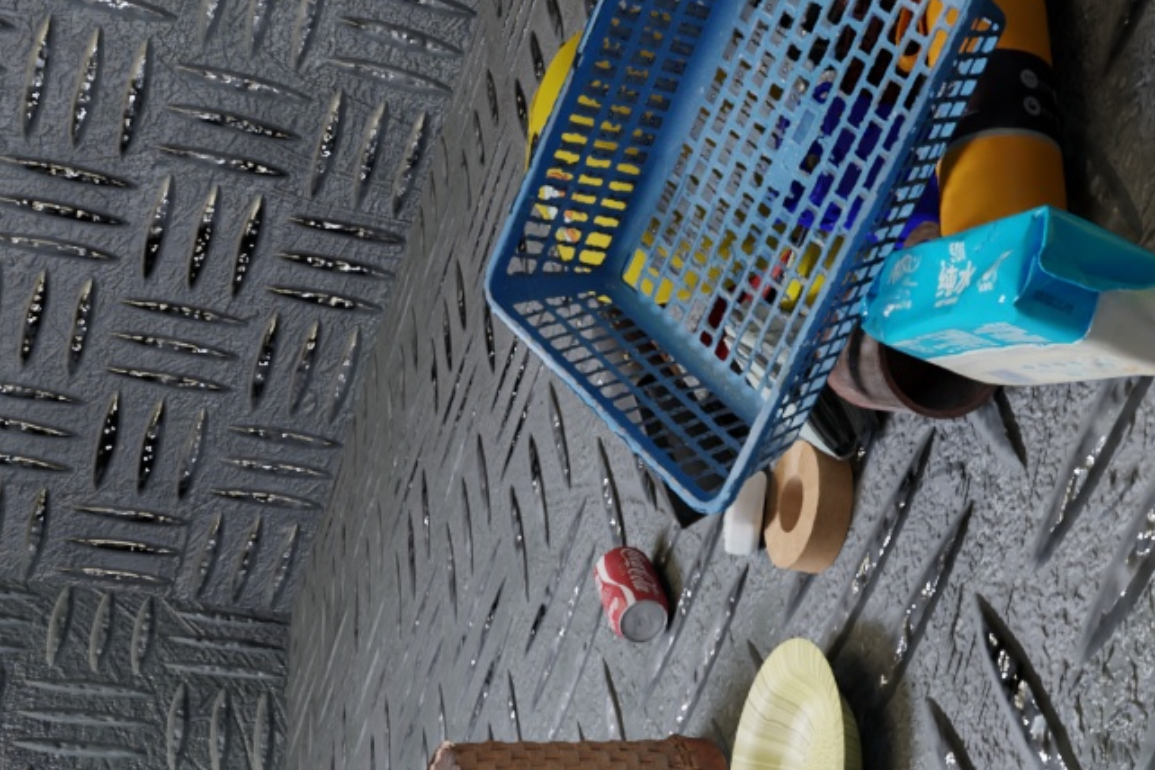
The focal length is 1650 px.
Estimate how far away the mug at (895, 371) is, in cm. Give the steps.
Edges: (926, 221), (926, 419)
True size ~ 12.6 cm
Size in the image = 419 - 221 = 198 px
Distance from the camera = focal length * true size / size in the image = 1650 * 12.6 / 198 = 105.0 cm
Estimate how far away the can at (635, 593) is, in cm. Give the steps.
Edges: (616, 546), (648, 642)
True size ~ 9.0 cm
Size in the image = sqrt((648 - 616)**2 + (642 - 546)**2) = 101 px
Distance from the camera = focal length * true size / size in the image = 1650 * 9.0 / 101 = 147.0 cm
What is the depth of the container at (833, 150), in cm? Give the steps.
Edges: (771, 154), (940, 154)
True size ~ 11.4 cm
Size in the image = 940 - 771 = 169 px
Distance from the camera = focal length * true size / size in the image = 1650 * 11.4 / 169 = 111.3 cm
